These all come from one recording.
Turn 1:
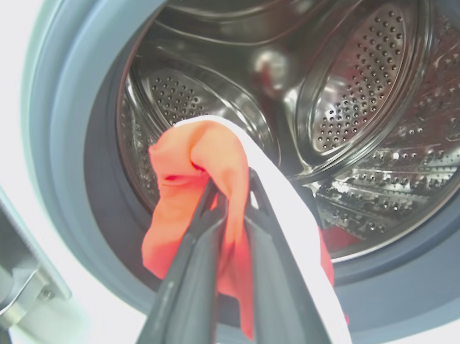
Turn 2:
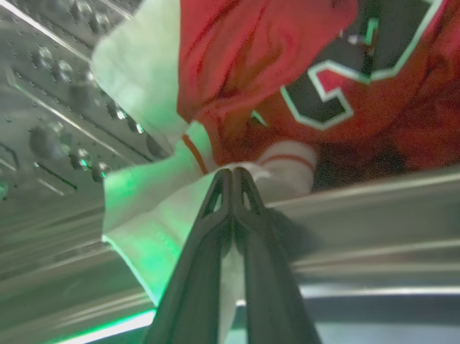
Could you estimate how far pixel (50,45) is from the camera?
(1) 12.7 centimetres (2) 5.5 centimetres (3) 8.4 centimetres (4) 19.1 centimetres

4

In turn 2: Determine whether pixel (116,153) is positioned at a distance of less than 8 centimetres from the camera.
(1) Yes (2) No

2

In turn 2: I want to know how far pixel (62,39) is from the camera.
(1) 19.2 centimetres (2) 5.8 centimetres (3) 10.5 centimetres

1

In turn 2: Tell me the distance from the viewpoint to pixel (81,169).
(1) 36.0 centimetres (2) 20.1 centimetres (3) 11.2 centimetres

2

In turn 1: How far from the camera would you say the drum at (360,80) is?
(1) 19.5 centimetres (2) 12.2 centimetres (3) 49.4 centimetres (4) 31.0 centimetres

3

